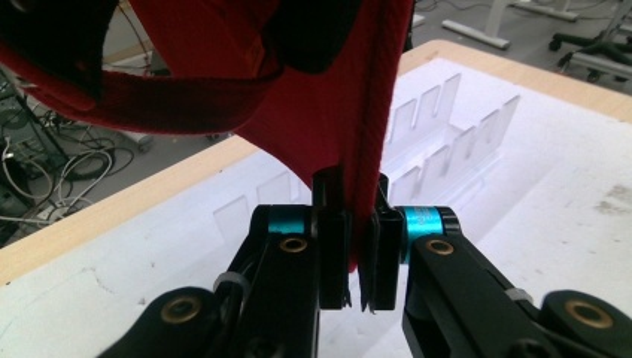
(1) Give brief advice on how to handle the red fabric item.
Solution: grip gently, avoid snagging the strap
(2) Which is at less depth: the cap at (x=313, y=96) or point (x=146, y=214)?
Solution: Out of the cap at (x=313, y=96) and point (x=146, y=214), closest to the camera is the cap at (x=313, y=96).
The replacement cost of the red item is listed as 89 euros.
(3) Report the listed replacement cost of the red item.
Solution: 89 euros
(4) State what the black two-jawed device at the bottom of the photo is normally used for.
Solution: gripping objects
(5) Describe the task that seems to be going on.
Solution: picking up or moving a red cap
